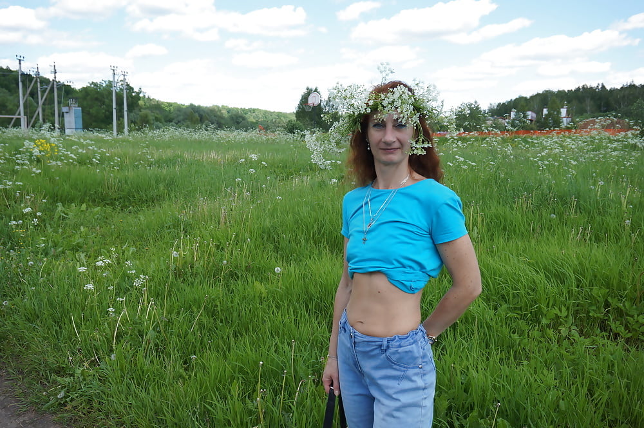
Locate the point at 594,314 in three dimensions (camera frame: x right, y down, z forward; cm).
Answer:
(206, 76, 319)

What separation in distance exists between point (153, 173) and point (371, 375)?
791 cm

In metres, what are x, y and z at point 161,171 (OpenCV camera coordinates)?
(-3.39, -0.90, 8.91)

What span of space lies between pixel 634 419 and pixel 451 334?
1091mm

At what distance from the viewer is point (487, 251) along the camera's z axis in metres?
4.16

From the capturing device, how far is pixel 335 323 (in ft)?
6.57

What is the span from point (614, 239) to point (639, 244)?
27cm

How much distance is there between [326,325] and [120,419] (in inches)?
59.5

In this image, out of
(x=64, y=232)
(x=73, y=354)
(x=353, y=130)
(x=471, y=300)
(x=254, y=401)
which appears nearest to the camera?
(x=471, y=300)

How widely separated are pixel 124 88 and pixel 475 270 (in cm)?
4356

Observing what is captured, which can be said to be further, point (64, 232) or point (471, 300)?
point (64, 232)

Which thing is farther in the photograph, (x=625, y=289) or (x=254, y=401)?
(x=625, y=289)

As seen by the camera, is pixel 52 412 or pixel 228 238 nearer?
pixel 52 412

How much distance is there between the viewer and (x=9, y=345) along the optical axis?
11.8 ft

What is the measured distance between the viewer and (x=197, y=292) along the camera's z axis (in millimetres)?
3805

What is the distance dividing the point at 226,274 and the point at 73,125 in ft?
127

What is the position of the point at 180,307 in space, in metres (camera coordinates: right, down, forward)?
(-1.23, 0.81, 3.69)

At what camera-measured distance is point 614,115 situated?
28859 mm

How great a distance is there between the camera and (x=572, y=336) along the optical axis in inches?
120

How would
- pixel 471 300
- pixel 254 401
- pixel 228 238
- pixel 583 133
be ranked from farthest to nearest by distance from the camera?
pixel 583 133
pixel 228 238
pixel 254 401
pixel 471 300

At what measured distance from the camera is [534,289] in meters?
3.49

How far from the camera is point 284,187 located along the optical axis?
7023mm

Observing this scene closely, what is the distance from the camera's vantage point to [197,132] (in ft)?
88.8
